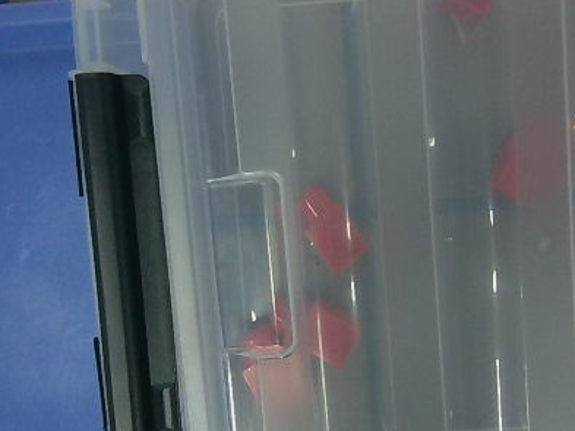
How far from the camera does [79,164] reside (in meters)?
0.32

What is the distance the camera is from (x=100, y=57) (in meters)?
0.31

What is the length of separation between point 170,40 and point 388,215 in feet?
0.40

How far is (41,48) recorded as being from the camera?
472mm

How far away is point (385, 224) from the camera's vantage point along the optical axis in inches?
11.64

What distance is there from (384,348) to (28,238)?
29.5cm

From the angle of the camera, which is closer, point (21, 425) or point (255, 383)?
point (255, 383)

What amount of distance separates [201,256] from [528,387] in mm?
157

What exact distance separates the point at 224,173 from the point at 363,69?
0.246 feet

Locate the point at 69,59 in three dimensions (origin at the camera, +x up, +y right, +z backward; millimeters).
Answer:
(107, -150, -475)

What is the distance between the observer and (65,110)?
47.7cm

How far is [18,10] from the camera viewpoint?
451 millimetres

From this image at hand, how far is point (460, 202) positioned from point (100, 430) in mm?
331

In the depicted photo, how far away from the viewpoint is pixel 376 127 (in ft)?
0.97

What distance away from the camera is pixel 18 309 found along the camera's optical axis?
48.7 cm

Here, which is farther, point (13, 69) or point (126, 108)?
point (13, 69)

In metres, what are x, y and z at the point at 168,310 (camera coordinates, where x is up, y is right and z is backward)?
(-0.045, -0.056, -0.318)

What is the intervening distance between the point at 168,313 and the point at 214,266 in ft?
0.12

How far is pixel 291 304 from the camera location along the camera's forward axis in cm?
30.2

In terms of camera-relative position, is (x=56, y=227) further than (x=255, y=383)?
Yes

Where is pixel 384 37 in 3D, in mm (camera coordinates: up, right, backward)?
(76, 41, -293)
